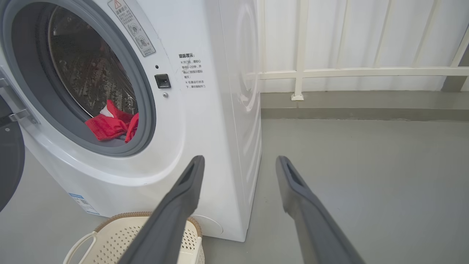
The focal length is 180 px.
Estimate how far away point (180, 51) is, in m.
0.22
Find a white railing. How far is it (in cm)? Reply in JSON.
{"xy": [414, 72], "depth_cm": 76.1}
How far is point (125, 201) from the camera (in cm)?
46.7
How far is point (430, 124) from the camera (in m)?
0.73
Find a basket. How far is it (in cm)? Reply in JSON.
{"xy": [113, 235], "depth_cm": 43.6}
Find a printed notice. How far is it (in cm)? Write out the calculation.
Pixel: (191, 63)
Opposite edges: (189, 53), (196, 88)
Size in pixels = √((196 − 189)² + (88 − 53)²) = 36 px
Real size ≈ 4.3 cm
Distance = focal length × real size / size in pixels = 180 × 4.3 / 36 = 21.5 cm
